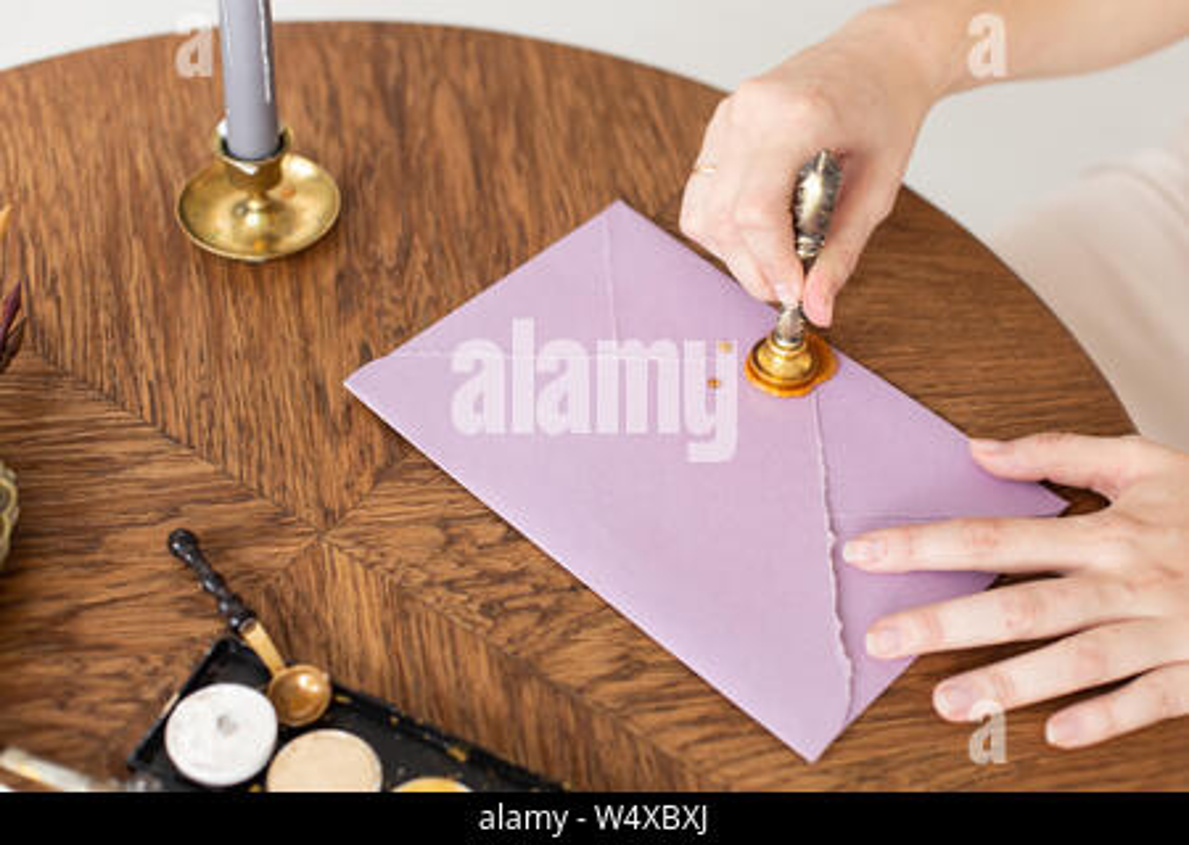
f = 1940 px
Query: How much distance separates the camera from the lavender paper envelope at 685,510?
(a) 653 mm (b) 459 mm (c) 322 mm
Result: (a) 653 mm
